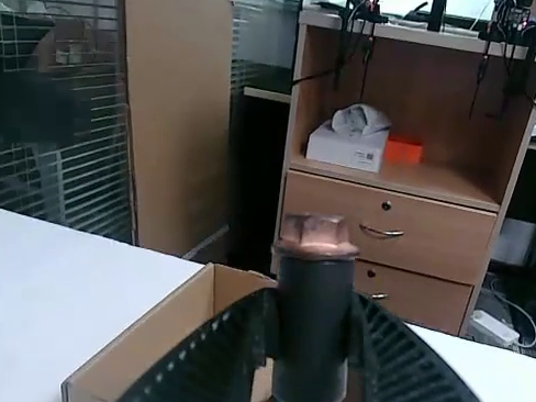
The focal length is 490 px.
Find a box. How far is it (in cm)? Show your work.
Location: (359, 153)
Edge pixels: (310, 137), (382, 151)
Apparent span = √((382 − 310)² + (151 − 137)²) = 73 px
Real span ≈ 19.2 cm
Distance = focal length × real span ÷ apparent span = 490 × 19.2 ÷ 73 = 128.9 cm
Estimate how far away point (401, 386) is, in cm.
9.3
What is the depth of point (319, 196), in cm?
124.1
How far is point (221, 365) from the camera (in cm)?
10.0
